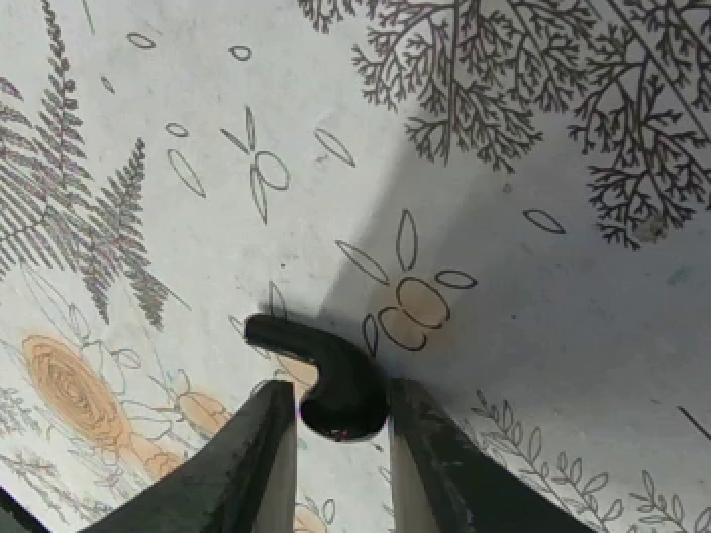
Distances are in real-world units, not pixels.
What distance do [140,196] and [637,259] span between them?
0.094m

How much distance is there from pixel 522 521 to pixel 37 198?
5.51 inches

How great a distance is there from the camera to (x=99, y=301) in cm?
19.7

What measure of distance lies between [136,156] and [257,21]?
1.79 inches

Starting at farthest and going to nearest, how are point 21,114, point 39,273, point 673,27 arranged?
point 39,273 > point 21,114 > point 673,27

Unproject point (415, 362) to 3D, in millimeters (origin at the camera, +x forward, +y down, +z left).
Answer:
(144, 16, -10)

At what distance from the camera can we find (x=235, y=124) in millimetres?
138

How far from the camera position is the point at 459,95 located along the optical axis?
0.364 feet

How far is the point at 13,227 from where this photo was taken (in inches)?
7.94

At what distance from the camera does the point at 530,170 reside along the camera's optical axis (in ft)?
0.363

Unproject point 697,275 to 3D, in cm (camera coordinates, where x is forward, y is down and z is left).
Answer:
(10.5, 0.1, -4.1)

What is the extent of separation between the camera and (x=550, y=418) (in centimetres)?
13.3

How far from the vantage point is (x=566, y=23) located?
97mm

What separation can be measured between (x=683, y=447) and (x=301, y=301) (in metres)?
0.067

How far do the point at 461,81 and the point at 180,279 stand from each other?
0.272ft

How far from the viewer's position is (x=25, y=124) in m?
0.174

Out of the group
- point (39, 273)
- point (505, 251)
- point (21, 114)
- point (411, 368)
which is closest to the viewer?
point (505, 251)

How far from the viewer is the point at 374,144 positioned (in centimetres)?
12.4

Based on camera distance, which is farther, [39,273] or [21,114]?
[39,273]

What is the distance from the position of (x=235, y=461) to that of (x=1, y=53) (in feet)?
0.340

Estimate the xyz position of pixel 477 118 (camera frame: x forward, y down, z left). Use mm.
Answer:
(111, -19, -15)

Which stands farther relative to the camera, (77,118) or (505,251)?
(77,118)

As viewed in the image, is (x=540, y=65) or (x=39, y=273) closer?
(x=540, y=65)
